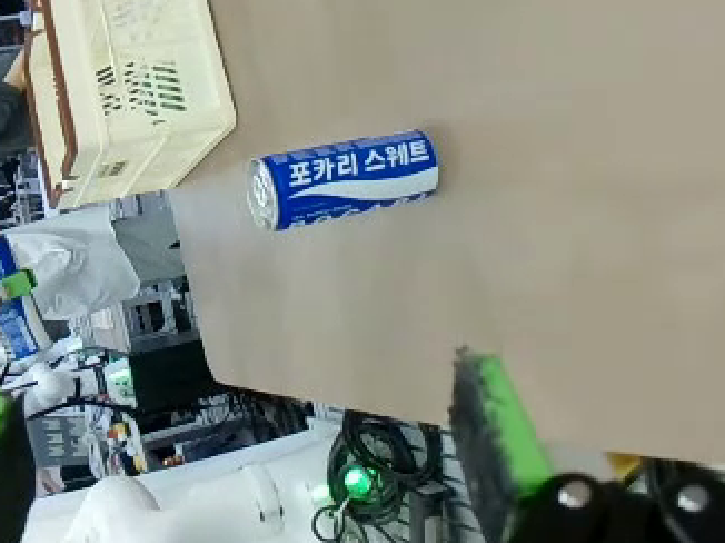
- Width across the blue can, please.
- about 48 millimeters
- Distance from camera: which is greater, the blue can or the basket?
- the basket
- The blue can: how long?
- about 139 millimeters
